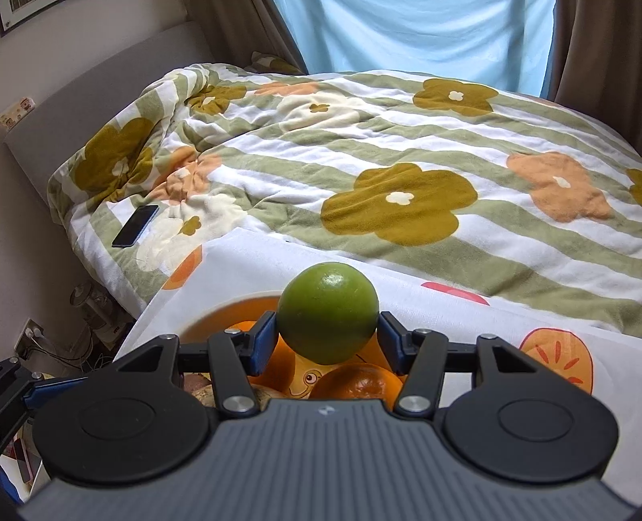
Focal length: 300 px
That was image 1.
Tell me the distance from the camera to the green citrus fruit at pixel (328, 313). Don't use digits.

Twelve centimetres.

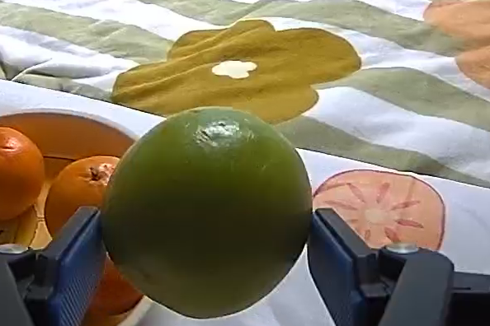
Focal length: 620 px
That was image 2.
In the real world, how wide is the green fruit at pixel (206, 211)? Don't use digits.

Five centimetres.

